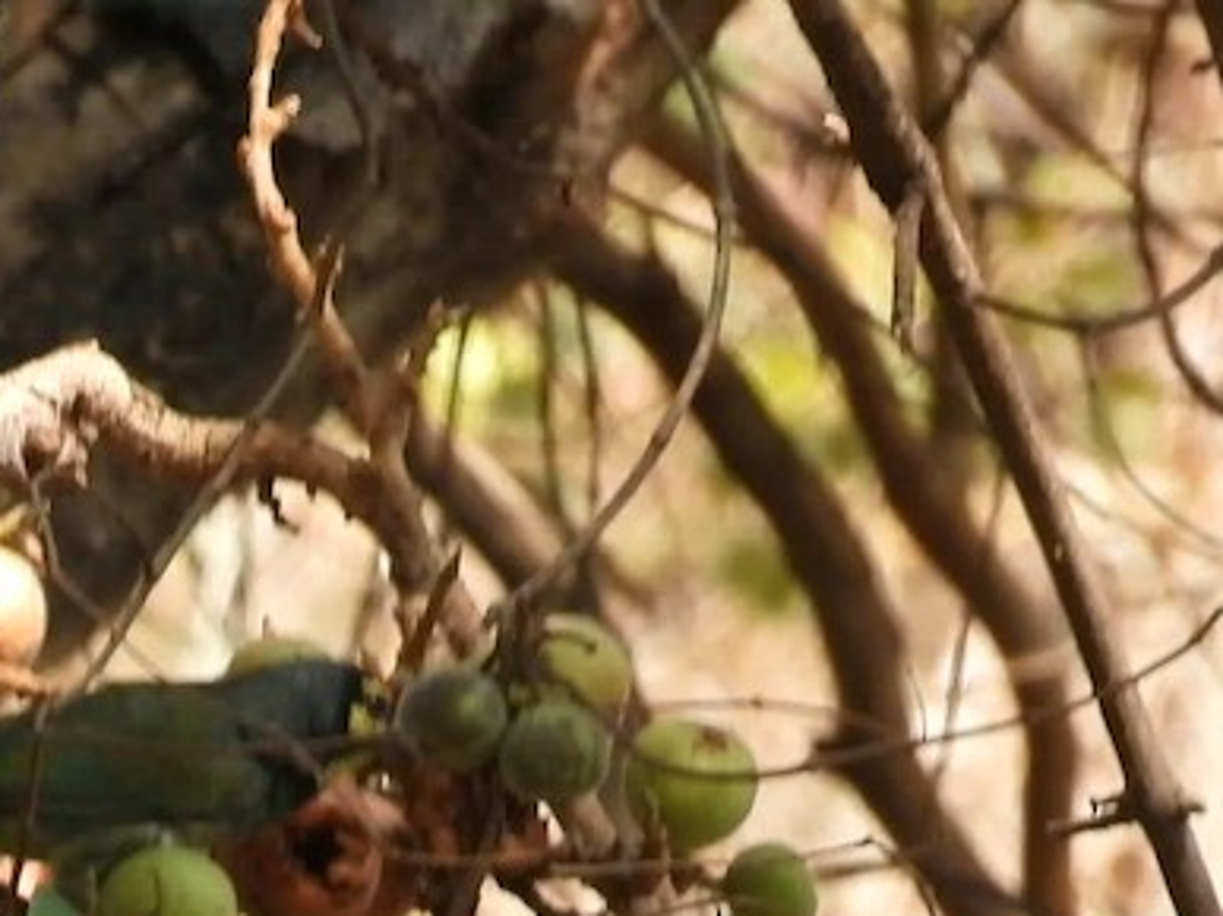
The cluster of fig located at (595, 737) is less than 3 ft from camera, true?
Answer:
No.
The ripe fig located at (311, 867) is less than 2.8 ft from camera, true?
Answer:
No.
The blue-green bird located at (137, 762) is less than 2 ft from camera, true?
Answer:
No.
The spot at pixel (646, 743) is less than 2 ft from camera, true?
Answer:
No.
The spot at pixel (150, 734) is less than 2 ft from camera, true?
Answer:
No.
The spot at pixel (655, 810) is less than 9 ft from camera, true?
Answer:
Yes.
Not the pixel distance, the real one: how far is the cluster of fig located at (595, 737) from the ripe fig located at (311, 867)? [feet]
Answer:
About 0.3 ft, straight-line.
